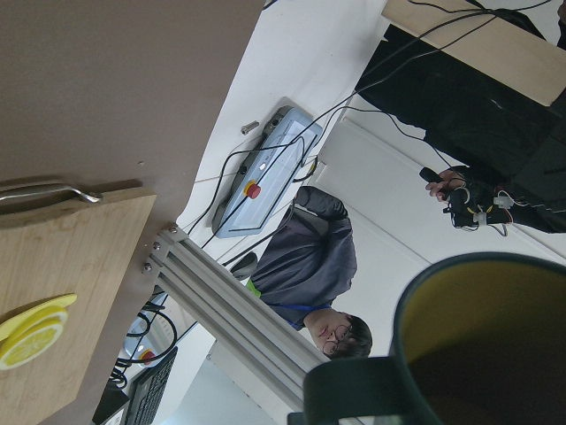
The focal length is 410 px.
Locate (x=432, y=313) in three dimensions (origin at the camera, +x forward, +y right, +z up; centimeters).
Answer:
(15.1, 5.4, -3.6)

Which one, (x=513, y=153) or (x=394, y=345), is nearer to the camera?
(x=394, y=345)

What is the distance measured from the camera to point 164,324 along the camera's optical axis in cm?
88.1

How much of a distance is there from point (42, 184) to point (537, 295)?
1.016ft

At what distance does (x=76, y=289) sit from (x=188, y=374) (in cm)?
118.8

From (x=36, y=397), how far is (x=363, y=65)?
92.1 centimetres

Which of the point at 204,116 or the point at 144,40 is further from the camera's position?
the point at 204,116

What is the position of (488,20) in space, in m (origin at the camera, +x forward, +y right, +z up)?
(0.809, 0.405, 0.383)

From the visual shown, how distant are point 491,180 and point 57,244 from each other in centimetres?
122.4

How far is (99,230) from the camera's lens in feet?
1.181

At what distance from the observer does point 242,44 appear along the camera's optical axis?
39.3cm

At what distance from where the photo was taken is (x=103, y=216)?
353 millimetres

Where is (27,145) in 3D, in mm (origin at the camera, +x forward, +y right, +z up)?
(272, -170, 46)

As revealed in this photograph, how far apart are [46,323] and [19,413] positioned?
0.531 ft

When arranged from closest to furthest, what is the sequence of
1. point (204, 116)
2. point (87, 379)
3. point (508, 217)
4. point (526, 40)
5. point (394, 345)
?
point (394, 345)
point (204, 116)
point (87, 379)
point (526, 40)
point (508, 217)

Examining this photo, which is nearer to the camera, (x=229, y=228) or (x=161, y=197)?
(x=161, y=197)

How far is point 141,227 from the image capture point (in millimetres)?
410

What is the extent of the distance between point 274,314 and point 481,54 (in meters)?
0.709

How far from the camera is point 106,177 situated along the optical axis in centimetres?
35.3

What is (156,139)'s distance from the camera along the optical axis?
37.5 cm

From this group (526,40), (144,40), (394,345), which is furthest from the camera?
(526,40)

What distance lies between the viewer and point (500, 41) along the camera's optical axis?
80.8cm

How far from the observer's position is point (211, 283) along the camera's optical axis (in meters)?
0.447
